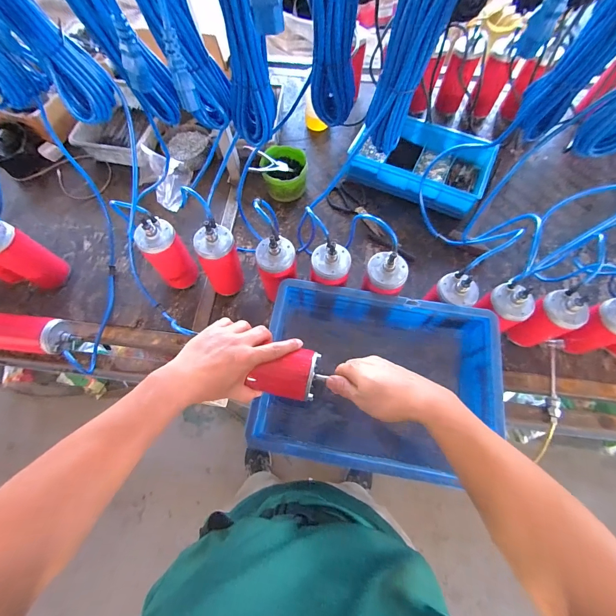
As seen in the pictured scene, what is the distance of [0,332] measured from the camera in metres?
0.654

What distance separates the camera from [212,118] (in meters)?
0.464

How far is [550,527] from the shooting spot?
27.7 cm

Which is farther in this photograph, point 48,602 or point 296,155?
point 48,602

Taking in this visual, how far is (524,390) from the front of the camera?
66.3 cm

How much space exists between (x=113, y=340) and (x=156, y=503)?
0.895 meters

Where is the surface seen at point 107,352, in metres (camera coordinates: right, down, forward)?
(-0.862, 0.190, 1.318)

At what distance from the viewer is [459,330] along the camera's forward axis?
0.592m

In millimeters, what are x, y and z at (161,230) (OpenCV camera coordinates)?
(-279, -147, 583)

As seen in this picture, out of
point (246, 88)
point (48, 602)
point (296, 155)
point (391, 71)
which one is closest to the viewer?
point (391, 71)

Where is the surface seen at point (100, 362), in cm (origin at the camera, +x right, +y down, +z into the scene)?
(-44.8, 11.7, 66.0)

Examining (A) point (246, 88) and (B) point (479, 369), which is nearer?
(A) point (246, 88)

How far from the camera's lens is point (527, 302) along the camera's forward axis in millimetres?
554

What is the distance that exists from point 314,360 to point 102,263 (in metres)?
0.612

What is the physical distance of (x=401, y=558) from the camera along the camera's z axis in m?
0.350

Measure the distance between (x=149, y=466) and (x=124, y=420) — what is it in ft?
3.796

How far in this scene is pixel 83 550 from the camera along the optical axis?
3.633 feet

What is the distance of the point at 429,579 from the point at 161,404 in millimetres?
389

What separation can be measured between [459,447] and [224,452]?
1172 mm

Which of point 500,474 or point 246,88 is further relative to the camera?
point 246,88

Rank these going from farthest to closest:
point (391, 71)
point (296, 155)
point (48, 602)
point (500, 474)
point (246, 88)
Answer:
point (48, 602) → point (296, 155) → point (246, 88) → point (391, 71) → point (500, 474)

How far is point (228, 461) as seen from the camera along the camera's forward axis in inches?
49.59

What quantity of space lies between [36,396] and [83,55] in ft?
5.152
